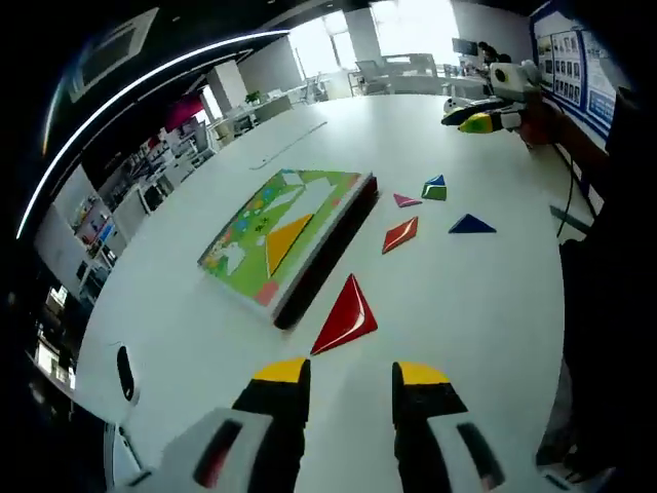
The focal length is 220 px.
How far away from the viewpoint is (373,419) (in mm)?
125

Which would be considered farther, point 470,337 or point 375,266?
point 375,266

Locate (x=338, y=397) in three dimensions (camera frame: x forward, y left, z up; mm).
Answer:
(140, 5, -100)

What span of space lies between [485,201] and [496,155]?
0.256 metres

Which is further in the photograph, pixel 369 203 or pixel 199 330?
pixel 369 203

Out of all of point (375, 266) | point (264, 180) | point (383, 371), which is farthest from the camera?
point (264, 180)

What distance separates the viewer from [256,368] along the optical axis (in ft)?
0.541

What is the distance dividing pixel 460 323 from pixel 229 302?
9.39 inches

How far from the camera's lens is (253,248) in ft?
0.797

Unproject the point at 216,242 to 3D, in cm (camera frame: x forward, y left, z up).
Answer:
(27.3, 18.6, 3.1)

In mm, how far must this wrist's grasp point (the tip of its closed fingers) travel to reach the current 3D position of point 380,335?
56

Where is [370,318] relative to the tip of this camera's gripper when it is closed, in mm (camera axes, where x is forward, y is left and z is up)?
(57, -24, 3)

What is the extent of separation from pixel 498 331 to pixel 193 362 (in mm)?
299

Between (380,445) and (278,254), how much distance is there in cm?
20.2

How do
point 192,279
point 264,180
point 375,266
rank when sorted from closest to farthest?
point 375,266 < point 192,279 < point 264,180

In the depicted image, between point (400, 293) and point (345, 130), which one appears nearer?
point (400, 293)

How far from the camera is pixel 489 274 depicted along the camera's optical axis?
18.5 centimetres

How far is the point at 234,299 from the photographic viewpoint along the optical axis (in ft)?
0.731

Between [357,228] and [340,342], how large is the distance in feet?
0.474

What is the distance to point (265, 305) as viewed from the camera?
18.7 cm

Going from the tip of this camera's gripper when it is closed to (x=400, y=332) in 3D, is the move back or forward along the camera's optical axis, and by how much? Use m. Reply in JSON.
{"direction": "forward", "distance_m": 0.044}

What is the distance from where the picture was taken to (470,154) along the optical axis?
38.8 cm

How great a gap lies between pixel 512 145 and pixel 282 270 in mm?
716

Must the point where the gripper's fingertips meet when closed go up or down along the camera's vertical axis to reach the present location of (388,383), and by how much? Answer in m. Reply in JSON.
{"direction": "down", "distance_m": 0.038}

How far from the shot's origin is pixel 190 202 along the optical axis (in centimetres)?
50.4

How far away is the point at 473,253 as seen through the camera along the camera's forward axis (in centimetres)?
20.7

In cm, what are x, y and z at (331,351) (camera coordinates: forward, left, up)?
(16.7, 1.1, -7.2)
